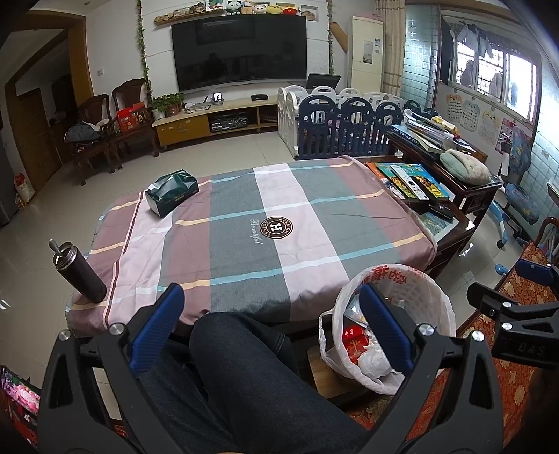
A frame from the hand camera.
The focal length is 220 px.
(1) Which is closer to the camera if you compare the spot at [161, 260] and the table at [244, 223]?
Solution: The spot at [161, 260]
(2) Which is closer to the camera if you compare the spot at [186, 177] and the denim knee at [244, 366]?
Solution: The denim knee at [244, 366]
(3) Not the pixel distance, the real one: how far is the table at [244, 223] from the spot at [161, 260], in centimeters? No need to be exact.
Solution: About 23 cm
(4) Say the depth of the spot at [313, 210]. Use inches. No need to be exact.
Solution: About 23 in
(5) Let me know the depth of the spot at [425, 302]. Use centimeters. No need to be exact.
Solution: About 38 cm
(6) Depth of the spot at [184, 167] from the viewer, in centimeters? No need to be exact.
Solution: About 190 cm
